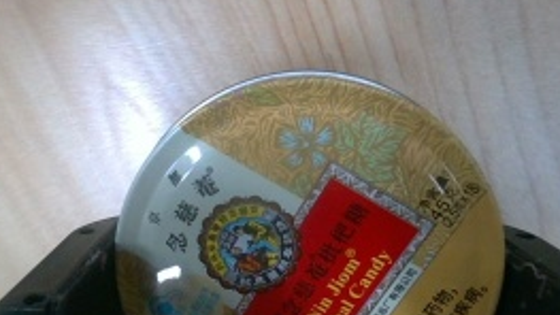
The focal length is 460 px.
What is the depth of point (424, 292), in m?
0.080
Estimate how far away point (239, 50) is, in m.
0.118
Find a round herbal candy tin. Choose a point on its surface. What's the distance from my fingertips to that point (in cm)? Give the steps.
Where the fingertips would meet: pixel (287, 252), depth: about 11.2 cm
Round herbal candy tin: pixel (309, 230), depth: about 7.8 cm
Ahead = object depth - fingertip depth = 7.8 - 11.2 = -3.4 cm
Right of the fingertips: about 0.1 cm
Down from the fingertips: about -0.6 cm
Straight-line distance = sqrt(ahead^2 + right^2 + down^2) = sqrt((-3.4)^2 + 0.1^2 + (-0.6)^2) = 3.5 cm
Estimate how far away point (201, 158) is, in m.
0.076
